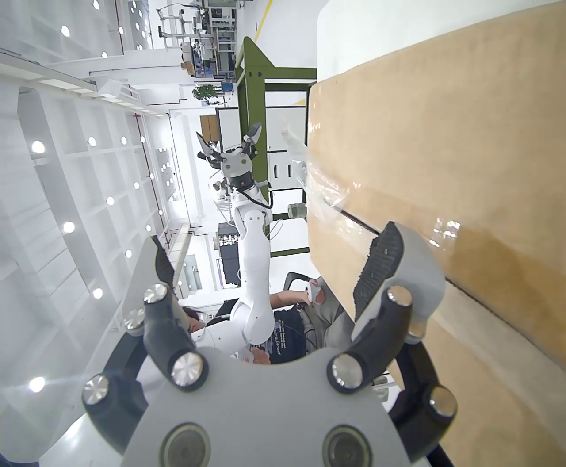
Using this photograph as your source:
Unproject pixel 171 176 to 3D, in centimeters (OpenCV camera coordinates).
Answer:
(-322.7, -159.2, 657.0)

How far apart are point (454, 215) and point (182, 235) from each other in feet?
23.318

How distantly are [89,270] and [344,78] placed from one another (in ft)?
20.920

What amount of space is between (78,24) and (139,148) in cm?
312.3

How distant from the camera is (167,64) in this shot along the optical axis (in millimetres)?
4598

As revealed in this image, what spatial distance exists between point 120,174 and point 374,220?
7.013 meters

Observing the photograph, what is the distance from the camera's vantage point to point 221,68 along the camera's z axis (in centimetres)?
465.5

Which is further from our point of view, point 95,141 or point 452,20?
point 95,141

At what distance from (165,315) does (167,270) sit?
3.0 centimetres

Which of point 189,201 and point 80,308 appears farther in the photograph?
point 189,201

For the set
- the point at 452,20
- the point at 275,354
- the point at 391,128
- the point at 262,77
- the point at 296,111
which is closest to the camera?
the point at 391,128

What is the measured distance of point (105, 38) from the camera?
4638 millimetres

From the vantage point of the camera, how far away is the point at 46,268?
361.3 centimetres

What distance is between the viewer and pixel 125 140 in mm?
5809

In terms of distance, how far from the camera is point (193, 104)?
5.638 meters

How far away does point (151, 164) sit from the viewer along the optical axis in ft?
21.370

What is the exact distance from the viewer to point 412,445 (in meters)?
0.049

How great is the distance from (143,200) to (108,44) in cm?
412.3

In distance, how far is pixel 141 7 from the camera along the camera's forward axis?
462.0 cm

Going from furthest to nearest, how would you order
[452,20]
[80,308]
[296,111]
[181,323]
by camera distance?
1. [80,308]
2. [296,111]
3. [452,20]
4. [181,323]

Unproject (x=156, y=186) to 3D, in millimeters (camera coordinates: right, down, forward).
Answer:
(-3795, -1287, 6703)

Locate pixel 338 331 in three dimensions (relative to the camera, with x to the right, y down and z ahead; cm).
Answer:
(23.5, 38.1, 74.7)

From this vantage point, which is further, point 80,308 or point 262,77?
point 80,308
